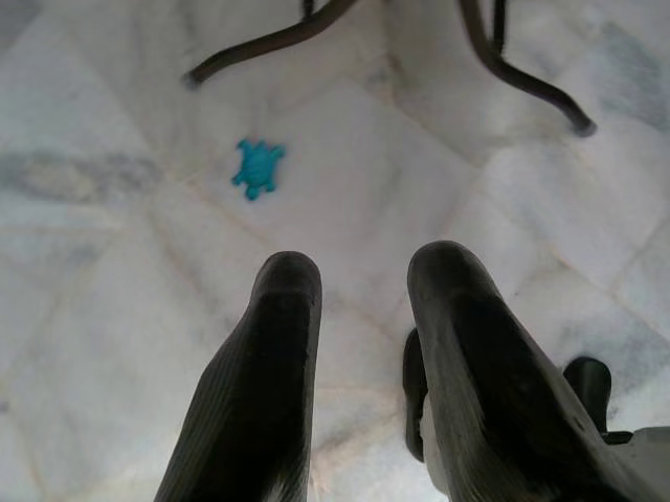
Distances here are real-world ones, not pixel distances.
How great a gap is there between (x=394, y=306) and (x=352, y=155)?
245mm

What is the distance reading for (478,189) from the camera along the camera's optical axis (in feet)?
2.20

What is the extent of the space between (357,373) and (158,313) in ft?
1.04

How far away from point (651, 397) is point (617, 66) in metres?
0.53

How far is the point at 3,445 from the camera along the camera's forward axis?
642 millimetres

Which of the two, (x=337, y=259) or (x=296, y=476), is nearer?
(x=296, y=476)

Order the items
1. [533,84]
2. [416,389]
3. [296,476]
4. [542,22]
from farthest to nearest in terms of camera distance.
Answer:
1. [542,22]
2. [416,389]
3. [533,84]
4. [296,476]

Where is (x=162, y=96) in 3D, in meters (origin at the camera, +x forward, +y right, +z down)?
(0.681, -0.284, -0.247)

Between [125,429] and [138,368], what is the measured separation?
0.09 m

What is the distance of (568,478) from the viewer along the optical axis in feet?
0.21

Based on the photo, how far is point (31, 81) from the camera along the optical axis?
0.71 metres

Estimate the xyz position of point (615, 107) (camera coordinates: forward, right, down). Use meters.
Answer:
(0.691, 0.447, -0.234)

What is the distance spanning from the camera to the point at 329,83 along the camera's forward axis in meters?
0.68

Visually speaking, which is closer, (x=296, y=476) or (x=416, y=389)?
(x=296, y=476)

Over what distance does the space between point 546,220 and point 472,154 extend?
15.6 centimetres

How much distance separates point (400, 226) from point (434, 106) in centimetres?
20.3

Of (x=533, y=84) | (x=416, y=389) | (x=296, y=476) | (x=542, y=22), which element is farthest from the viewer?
(x=542, y=22)

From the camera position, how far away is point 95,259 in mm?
658

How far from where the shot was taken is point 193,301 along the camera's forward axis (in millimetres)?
654

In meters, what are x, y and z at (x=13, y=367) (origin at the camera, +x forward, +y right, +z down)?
(0.648, -0.500, 0.179)

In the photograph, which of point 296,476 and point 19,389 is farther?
point 19,389

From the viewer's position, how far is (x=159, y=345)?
651mm

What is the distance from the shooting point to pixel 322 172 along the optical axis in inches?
26.28
